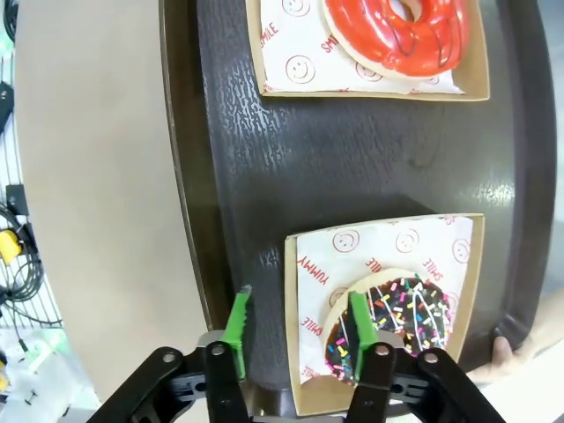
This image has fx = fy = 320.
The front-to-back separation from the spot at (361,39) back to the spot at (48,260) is two hundred twenty-five millimetres.
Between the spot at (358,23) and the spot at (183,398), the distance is one hundred eighty-seven millimetres.
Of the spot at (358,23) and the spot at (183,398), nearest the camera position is the spot at (183,398).
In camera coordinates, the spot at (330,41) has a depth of one hundred sixty-eight millimetres.
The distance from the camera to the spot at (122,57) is three hundred thirty-one millimetres.
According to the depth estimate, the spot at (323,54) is one hundred seventy millimetres from the camera.
